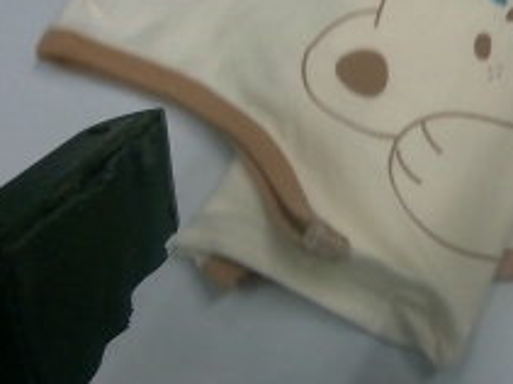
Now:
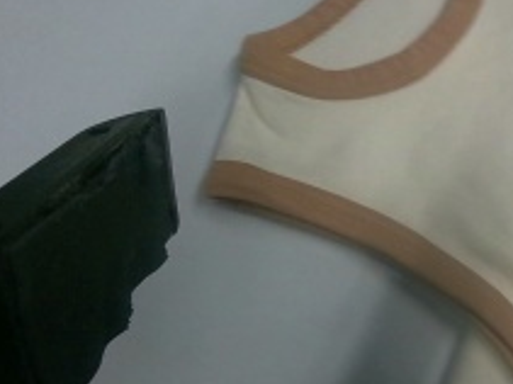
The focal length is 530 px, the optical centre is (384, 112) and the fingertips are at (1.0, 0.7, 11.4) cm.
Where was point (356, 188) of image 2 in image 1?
[164, 54]
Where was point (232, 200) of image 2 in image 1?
[60, 60]
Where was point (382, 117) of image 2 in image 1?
[198, 6]
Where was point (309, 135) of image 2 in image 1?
[133, 17]
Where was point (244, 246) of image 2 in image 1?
[64, 93]
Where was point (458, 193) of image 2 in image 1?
[246, 58]
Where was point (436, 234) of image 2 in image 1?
[222, 87]
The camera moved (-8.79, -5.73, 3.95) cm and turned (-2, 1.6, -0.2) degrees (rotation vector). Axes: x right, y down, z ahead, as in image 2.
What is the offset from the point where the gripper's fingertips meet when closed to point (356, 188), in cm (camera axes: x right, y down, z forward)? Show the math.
In image 1: (164, 54)
Lens distortion: small
With the camera's turn undone = (164, 54) rotated by (2, -1.6, 0.2) degrees = (146, 34)
Disparity in x = 146 - 356 = -210 px
Pixels from centre = 146 - 384 = -238 px
Depth = (focal length * move right - pixels from centre * move ahead) / disparity = (530 * (-8.79) - (-238) * 3.95) / (-210) = (-4658.7 - (-940.1)) / (-210) = -3718.6 / (-210) = 17.7 cm
Right of the camera = (x - centre x) * depth / focal length = (356 - 384) * 17.7 / 530 = -0.9 cm
Down from the camera = (y - centre y) * depth / focal length = (188 - 112) * 17.7 / 530 = 2.5 cm
Offset = (right, down, depth) - fingertips = (-0.9, 2.5, 17.7) - (1.0, 0.7, 11.4) = (-1.9, 1.8, 6.3) cm
Between the fingers? no
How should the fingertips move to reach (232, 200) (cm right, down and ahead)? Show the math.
In image 1: (60, 60)
Lens distortion: small
With the camera's turn undone = (60, 60) rotated by (2, -1.6, 0.2) degrees = (38, 39)
Disparity in x = 38 - 232 = -194 px
Pixels from centre = 38 - 384 = -346 px
Depth = (focal length * move right - pixels from centre * move ahead) / disparity = (530 * (-8.79) - (-346) * 3.95) / (-194) = (-4658.7 - (-1366.7)) / (-194) = -3292 / (-194) = 17.0 cm
Right of the camera = (x - centre x) * depth / focal length = (232 - 384) * 17.0 / 530 = -4.9 cm
Down from the camera = (y - centre y) * depth / focal length = (200 - 112) * 17.0 / 530 = 2.8 cm
Offset = (right, down, depth) - fingertips = (-4.9, 2.8, 17.0) - (1.0, 0.7, 11.4) = (-5.9, 2.1, 5.6) cm
Between the fingers? no
